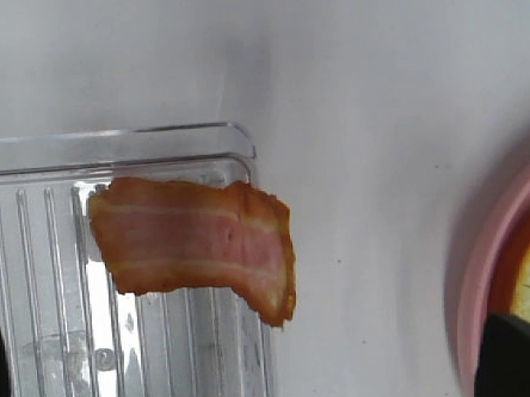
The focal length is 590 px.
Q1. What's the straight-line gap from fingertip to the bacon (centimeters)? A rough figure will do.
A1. ~13 cm.

